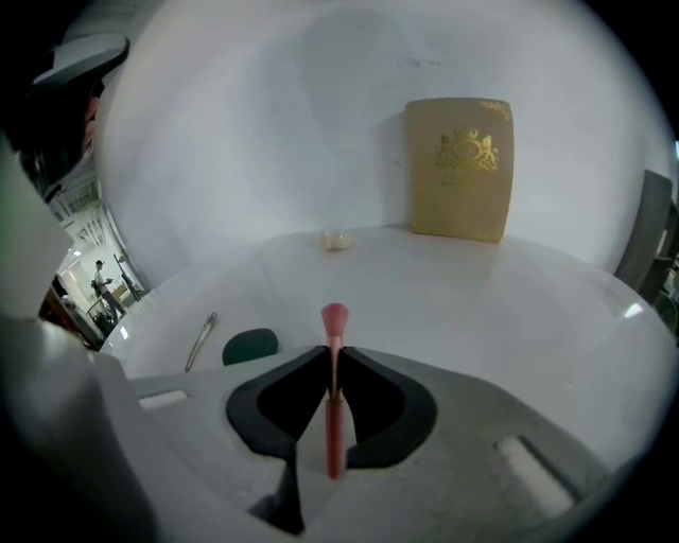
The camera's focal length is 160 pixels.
d(the gold box near 458,170, point 266,242) = 43.8 centimetres
d(the thin metal clip near 199,339, point 375,143) = 40.5 centimetres
d(point 377,150, point 321,123) = 11.5 centimetres
